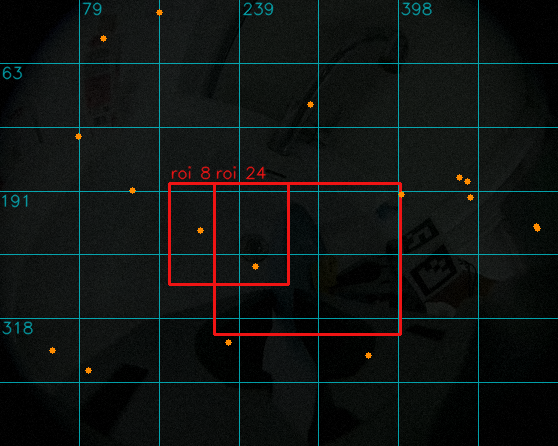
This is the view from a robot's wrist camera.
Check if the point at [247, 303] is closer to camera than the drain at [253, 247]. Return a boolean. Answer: true
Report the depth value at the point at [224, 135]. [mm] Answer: 196 mm
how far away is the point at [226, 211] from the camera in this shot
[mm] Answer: 266 mm
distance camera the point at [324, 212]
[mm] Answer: 312 mm
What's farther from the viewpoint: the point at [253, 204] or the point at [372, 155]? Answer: the point at [372, 155]
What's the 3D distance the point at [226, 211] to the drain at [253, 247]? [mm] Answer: 98 mm
